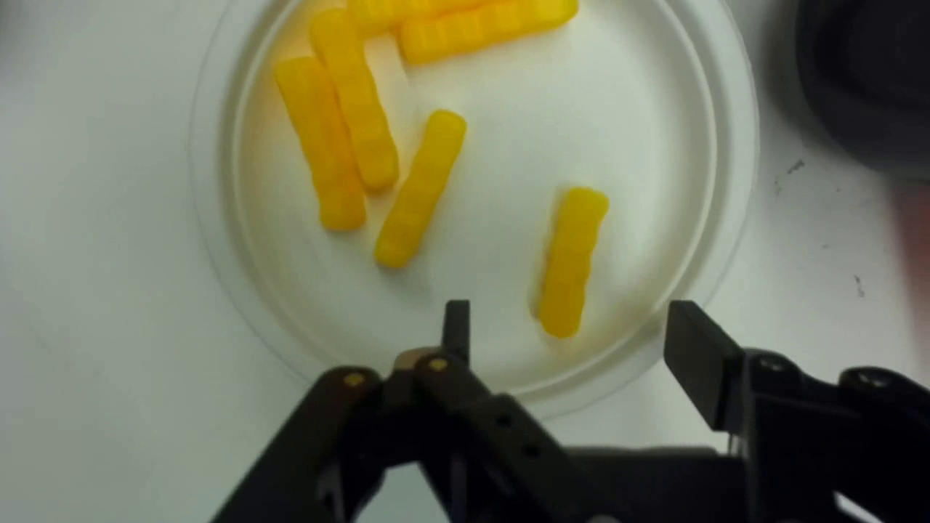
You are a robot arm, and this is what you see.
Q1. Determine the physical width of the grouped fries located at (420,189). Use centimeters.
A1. 1.2 cm.

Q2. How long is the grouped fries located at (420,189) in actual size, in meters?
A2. 0.053 m.

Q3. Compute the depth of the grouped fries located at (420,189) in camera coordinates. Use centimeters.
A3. 16.8 cm.

